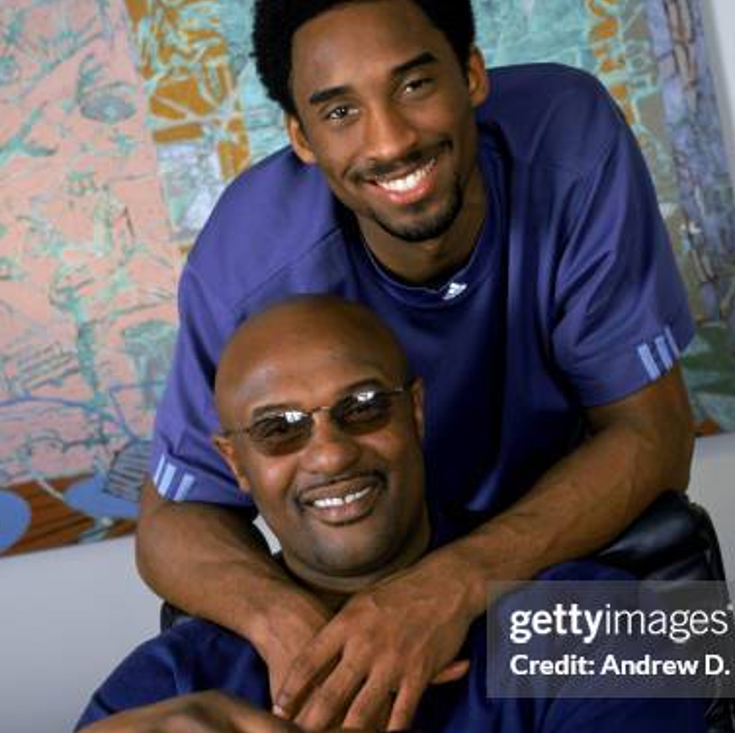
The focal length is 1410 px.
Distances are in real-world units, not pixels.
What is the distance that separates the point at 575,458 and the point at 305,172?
543 millimetres

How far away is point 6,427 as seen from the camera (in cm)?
308

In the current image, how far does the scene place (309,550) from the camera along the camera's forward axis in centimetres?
154

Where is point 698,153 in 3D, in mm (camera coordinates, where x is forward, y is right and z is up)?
(2796, 652, 419)

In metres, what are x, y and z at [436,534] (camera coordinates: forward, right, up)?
(1.66, 0.08, -0.20)

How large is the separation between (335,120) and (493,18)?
1.25m

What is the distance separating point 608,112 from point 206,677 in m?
0.89

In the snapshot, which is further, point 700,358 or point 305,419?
point 700,358

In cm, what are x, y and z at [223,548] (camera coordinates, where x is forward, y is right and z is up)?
(162, -17, -21)

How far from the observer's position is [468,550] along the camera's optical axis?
4.74 feet

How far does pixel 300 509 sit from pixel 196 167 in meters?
1.55

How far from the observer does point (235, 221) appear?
1875 mm

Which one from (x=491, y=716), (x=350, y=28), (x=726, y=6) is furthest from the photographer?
(x=726, y=6)

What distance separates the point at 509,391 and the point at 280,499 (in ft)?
1.29

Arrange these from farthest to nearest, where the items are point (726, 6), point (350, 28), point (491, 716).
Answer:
point (726, 6)
point (350, 28)
point (491, 716)

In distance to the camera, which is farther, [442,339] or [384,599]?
[442,339]

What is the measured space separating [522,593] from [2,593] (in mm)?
2034

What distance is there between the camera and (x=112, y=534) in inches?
121

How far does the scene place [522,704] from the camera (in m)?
1.32

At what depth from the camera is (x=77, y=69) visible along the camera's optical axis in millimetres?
2951

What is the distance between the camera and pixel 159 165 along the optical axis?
2.95 metres

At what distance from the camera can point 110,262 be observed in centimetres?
300
